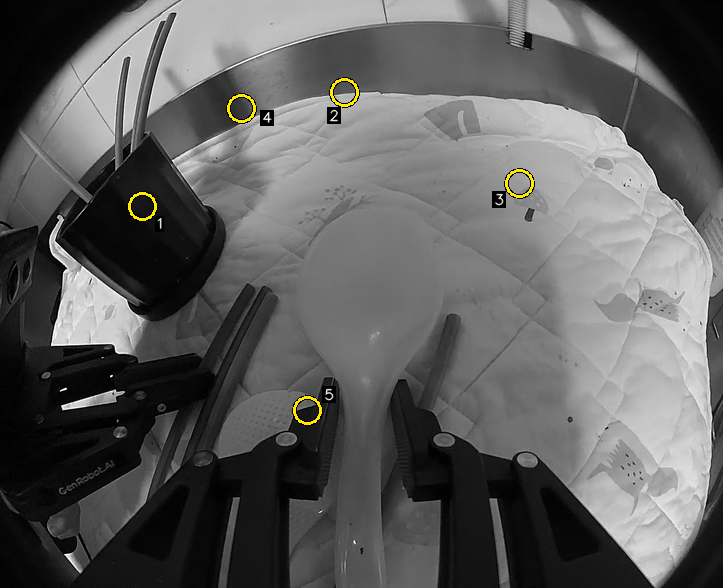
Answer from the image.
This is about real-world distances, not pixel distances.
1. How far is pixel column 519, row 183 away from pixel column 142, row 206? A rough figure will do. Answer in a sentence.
A string stretched from pixel column 519, row 183 to pixel column 142, row 206 would measure 0.25 meters.
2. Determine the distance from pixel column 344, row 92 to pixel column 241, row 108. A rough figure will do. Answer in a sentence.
The Euclidean distance from pixel column 344, row 92 to pixel column 241, row 108 measures 0.10 meters.
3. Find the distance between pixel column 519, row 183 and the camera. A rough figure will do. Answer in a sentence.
In this image, the depth of pixel column 519, row 183 is roughly 0.16 meters.
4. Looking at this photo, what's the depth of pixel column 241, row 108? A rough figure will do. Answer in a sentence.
Looking through the camera, pixel column 241, row 108 is about 0.19 meters away.
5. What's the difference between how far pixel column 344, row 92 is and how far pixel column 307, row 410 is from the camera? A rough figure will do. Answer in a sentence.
From the camera, pixel column 344, row 92 is more distant than pixel column 307, row 410 by 0.10 meters.
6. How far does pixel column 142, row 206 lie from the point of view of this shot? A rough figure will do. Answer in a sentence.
The camera sees pixel column 142, row 206 at a depth of 0.12 meters.
